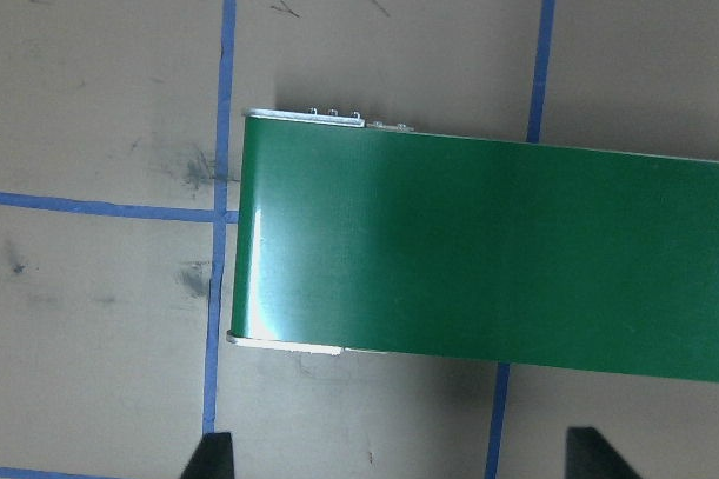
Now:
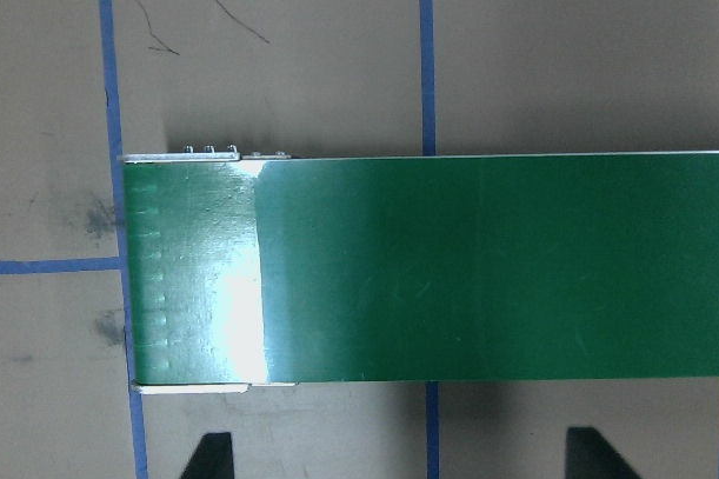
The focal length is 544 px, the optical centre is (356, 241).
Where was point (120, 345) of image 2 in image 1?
[204, 297]
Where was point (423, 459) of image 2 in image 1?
[484, 441]
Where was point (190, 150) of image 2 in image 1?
[314, 111]
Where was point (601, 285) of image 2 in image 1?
[696, 290]
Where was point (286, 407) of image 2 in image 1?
[358, 376]
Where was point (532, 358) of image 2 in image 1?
[620, 353]
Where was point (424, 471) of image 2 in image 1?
[483, 452]
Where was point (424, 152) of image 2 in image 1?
[526, 142]
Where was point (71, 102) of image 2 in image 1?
[185, 52]
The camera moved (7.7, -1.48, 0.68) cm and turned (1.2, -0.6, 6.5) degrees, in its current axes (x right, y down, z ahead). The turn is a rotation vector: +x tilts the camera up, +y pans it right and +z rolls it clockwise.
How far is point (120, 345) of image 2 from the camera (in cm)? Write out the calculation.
Same point in image 1: (204, 297)
Lens distortion: small
With the camera's turn undone = (204, 297) rotated by (-1.2, 0.6, -6.5) degrees = (218, 325)
Disparity in x = 218 - 120 = 98 px
Pixels from centre = 218 - 356 = -138 px
Depth = (focal length * move right - pixels from centre * move ahead) / disparity = (544 * 7.7 - (-138) * 0.68) / 98 = (4188.8 - (-93.84)) / 98 = 4282.64 / 98 = 43.7 cm
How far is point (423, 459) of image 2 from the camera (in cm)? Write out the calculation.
Same point in image 1: (484, 441)
Lens distortion: small
With the camera's turn undone = (484, 441) rotated by (-1.2, 0.6, -6.5) degrees = (514, 438)
Disparity in x = 514 - 423 = 91 px
Pixels from centre = 514 - 356 = 158 px
Depth = (focal length * move right - pixels from centre * move ahead) / disparity = (544 * 7.7 - 158 * 0.68) / 91 = (4188.8 - 107.44) / 91 = 4081.36 / 91 = 44.9 cm
